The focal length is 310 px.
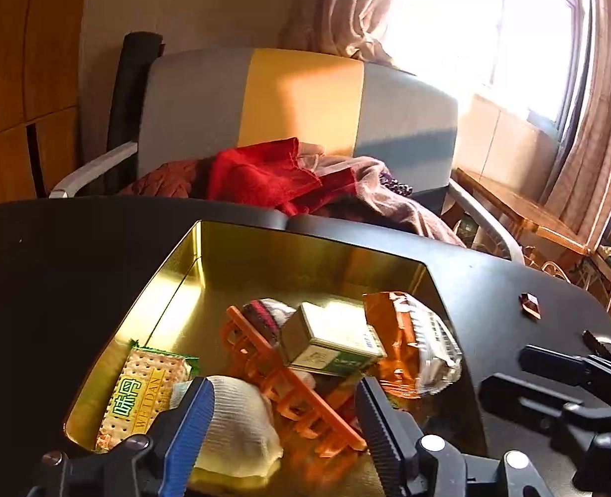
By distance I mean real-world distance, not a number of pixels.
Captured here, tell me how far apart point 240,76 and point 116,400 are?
3.317 ft

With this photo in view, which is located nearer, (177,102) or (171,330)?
(171,330)

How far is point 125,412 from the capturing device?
0.519ft

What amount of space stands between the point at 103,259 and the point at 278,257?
236mm

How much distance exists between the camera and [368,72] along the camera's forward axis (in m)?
0.914

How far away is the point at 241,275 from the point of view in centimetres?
34.8

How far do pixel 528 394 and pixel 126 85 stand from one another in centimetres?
133.9

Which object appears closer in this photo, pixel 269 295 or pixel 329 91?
pixel 269 295

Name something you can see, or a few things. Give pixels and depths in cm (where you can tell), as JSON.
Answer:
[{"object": "green cracker packet", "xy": [141, 392], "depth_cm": 17.5}, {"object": "orange plastic rack", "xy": [291, 387], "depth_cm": 16.9}, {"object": "small wrapped candy", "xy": [531, 304], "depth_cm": 40.9}, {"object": "black table", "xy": [17, 302]}, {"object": "gold tin", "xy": [291, 257], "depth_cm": 35.3}, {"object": "orange-and-white snack bag", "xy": [415, 342], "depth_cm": 21.3}]

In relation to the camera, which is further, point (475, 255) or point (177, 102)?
point (177, 102)

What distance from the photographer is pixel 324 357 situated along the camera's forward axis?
18.0 cm

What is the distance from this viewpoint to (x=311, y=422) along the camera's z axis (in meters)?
0.157

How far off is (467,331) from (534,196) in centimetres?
152.8

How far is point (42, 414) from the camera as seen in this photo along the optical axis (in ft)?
0.508

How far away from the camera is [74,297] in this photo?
27.7 cm

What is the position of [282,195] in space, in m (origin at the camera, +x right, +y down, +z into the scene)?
(-0.051, -0.119, 0.680)

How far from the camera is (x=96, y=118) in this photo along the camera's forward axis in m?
1.116

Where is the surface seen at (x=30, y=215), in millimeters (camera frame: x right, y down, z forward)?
(-547, -98, 430)
